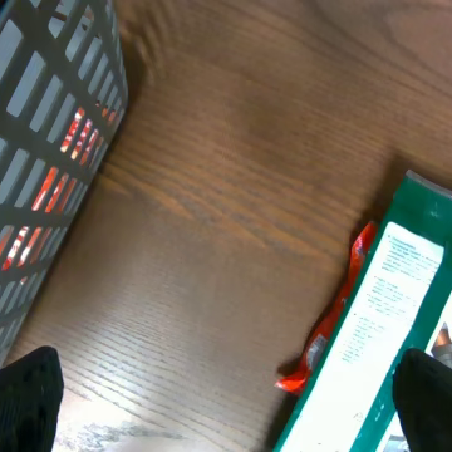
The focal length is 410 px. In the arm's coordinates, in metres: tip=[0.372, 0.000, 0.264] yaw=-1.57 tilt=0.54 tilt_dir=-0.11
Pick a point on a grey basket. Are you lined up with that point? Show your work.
Grey basket: pixel (28, 124)
Where the gripper would land: (202, 289)
Error right in the image ≈ -0.080 m
Error up in the image ≈ 0.082 m
Image right, in the arm's axes = (cos(yaw), sin(yaw)) = (cos(-1.57), sin(-1.57)) = (0.001, -1.000)
Image up, in the arm's axes = (-sin(yaw), cos(yaw)) = (1.000, 0.001)
Move = error right × image right + error up × image up = -0.080 × (0.001, -1.000) + 0.082 × (1.000, 0.001) = (0.082, 0.080) m
Goal = tip + move = (0.372, 0.000) + (0.082, 0.080) = (0.454, 0.080) m
Distance to move = √(0.082² + 0.080²) = 0.115 m
Lined up (within 0.02 m)? 0.115 ≥ 0.02, so no
